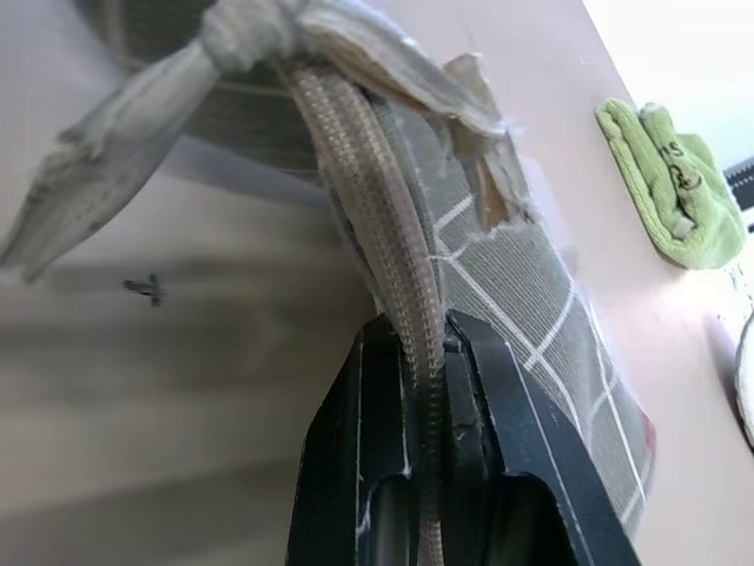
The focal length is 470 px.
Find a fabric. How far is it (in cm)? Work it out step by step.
Location: (687, 206)
Edge pixels: (641, 112), (715, 267)
Apparent size = √((715 − 641)² + (267 − 112)²) = 172 px
Actual size ≈ 13.9 cm
Depth = focal length × actual size ÷ apparent size = 470 × 13.9 ÷ 172 = 38.0 cm
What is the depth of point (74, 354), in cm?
8.9
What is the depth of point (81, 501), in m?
0.080
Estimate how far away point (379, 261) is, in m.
0.068
